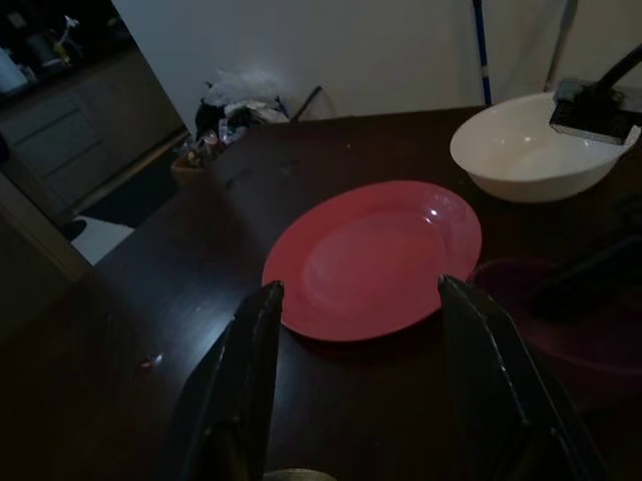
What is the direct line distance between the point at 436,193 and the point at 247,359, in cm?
37 cm.
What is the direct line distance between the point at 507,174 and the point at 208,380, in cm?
42 cm.
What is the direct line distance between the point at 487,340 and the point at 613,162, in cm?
33 cm.
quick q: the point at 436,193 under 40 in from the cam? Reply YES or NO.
YES.
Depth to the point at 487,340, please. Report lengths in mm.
78 mm.
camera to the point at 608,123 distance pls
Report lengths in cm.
23 cm.
